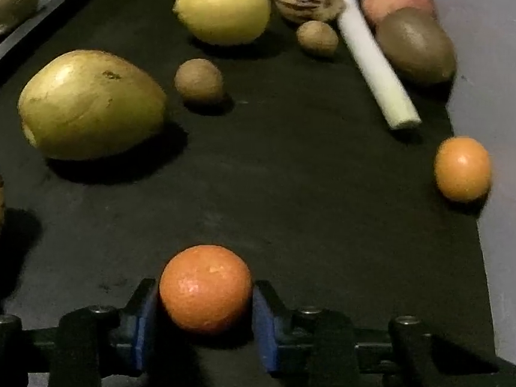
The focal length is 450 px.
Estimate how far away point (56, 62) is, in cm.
19.0
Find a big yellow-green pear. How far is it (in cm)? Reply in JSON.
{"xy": [90, 105], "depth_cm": 18.5}
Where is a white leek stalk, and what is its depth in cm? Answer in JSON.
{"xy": [372, 47], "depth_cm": 28.3}
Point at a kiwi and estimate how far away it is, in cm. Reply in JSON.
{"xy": [0, 3], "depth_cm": 28.2}
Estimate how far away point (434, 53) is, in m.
0.27
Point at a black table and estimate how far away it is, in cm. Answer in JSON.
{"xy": [291, 191], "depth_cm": 21.7}
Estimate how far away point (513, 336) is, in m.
0.15
